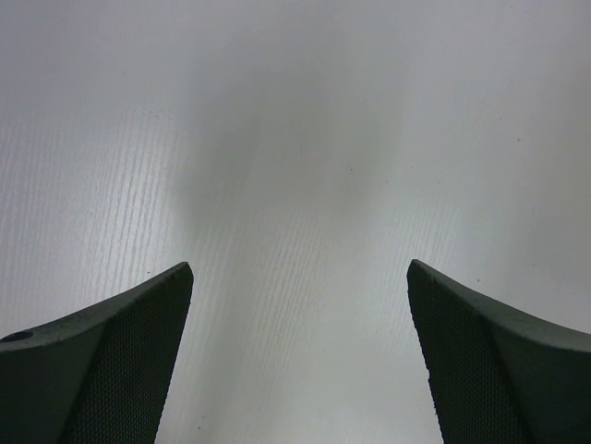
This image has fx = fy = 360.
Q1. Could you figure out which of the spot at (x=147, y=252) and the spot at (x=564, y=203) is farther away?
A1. spot at (x=564, y=203)

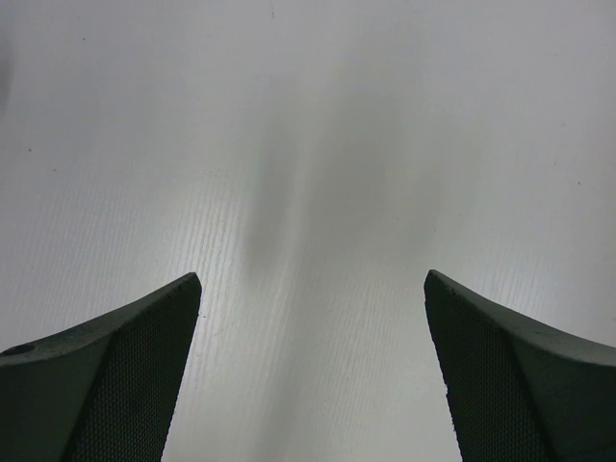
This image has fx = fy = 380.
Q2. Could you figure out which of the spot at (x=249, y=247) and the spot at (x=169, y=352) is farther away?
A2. spot at (x=249, y=247)

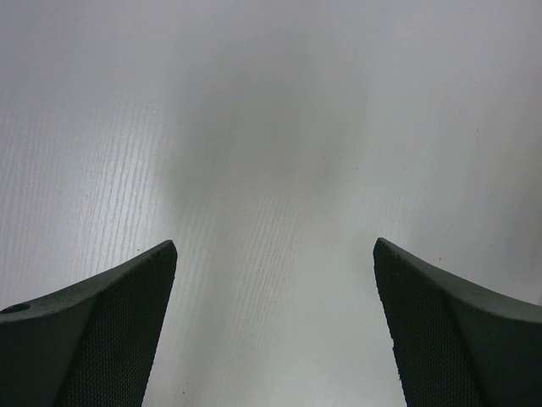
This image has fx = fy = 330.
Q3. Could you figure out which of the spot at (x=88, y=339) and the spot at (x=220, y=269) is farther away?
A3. spot at (x=220, y=269)

